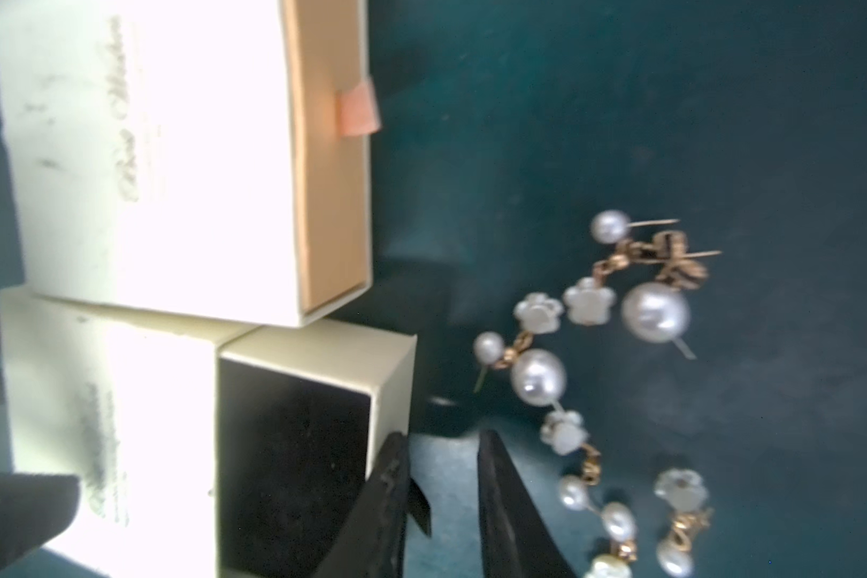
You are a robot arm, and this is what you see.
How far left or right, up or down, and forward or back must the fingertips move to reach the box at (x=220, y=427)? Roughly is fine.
left: 0.05 metres, then up: 0.01 metres, then forward: 0.00 metres
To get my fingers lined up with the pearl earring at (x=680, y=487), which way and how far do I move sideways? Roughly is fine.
right: 0.07 metres
